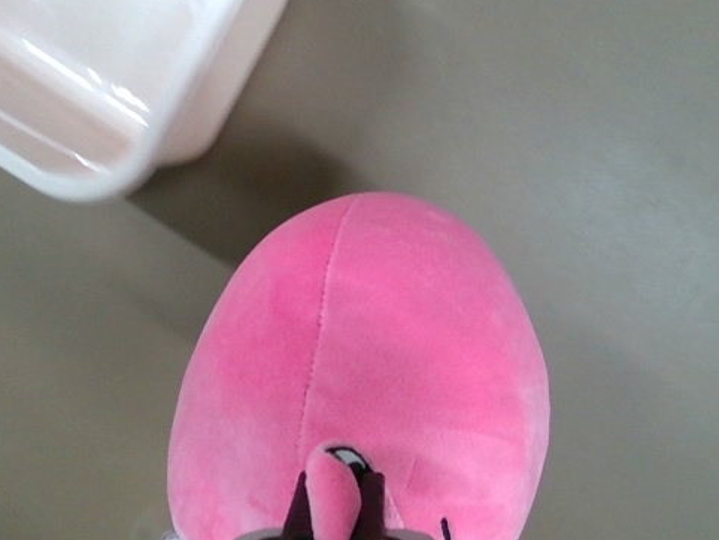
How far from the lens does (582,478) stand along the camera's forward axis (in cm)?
47.2

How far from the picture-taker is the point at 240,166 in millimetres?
476

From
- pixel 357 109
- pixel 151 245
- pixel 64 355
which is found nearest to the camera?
pixel 357 109

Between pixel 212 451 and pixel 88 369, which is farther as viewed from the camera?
pixel 88 369

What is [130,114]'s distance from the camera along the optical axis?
47.7cm

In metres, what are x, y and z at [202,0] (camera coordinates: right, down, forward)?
(-0.120, -0.206, 0.453)

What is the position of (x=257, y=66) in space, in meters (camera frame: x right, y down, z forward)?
(-0.080, -0.159, 0.460)

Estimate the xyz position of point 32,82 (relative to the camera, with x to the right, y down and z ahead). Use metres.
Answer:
(-0.269, -0.153, 0.486)

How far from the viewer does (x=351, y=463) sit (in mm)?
155

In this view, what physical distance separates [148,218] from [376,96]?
0.218 meters

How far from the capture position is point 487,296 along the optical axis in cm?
20.1

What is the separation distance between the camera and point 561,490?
47.7 centimetres

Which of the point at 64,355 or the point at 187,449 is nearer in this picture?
the point at 187,449

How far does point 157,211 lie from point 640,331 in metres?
0.408

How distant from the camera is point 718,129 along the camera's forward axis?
41.2cm

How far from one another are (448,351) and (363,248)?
0.047m

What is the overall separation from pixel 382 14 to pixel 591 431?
0.370m

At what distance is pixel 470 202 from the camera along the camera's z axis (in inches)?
17.76

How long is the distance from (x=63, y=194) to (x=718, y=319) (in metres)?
0.469

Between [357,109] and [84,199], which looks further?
[357,109]

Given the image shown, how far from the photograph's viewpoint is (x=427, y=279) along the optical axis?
20.0 cm

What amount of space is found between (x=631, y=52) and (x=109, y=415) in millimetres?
534

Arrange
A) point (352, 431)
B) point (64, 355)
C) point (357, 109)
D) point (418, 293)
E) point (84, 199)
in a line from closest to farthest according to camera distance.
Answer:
point (352, 431) < point (418, 293) < point (84, 199) < point (357, 109) < point (64, 355)
